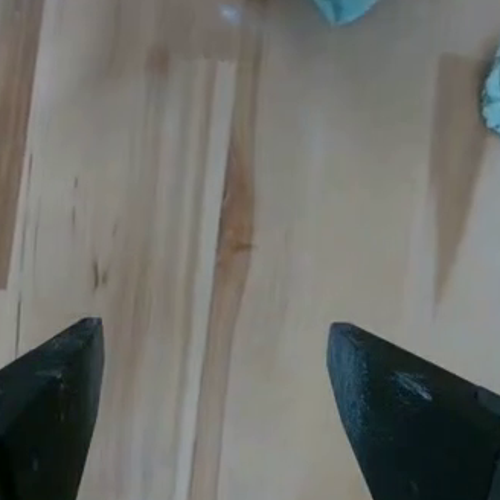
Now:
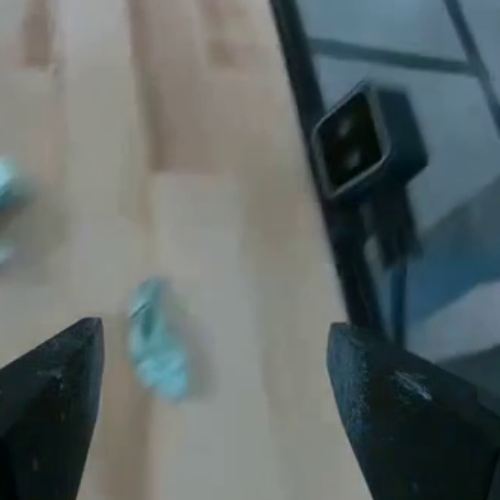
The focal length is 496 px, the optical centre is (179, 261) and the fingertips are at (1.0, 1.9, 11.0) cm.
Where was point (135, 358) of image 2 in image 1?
[489, 98]
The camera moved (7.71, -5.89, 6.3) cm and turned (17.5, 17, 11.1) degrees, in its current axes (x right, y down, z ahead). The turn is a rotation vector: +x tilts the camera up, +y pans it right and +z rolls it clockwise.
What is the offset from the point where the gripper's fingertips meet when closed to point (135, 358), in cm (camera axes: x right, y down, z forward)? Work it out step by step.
In image 1: (489, 98)
Lens distortion: small
Corrected for the turn = (489, 98) rotated by (-17.5, -17, -11.1) degrees = (284, 230)
Disparity in x = 284 - 135 = 149 px
Pixels from centre = 284 - 179 = 105 px
Depth = (focal length * move right - pixels from centre * move ahead) / disparity = (496 * 7.71 - 105 * 6.3) / 149 = (3824.16 - 661.5) / 149 = 3162.66 / 149 = 21.2 cm
Right of the camera = (x - centre x) * depth / focal length = (135 - 179) * 21.2 / 496 = -1.9 cm
Down from the camera = (y - centre y) * depth / focal length = (358 - 261) * 21.2 / 496 = 4.1 cm
Offset = (right, down, depth) - fingertips = (-1.9, 4.1, 21.2) - (1.0, 1.9, 11.0) = (-2.9, 2.2, 10.2) cm
Would closing now pinch that exact spot? no
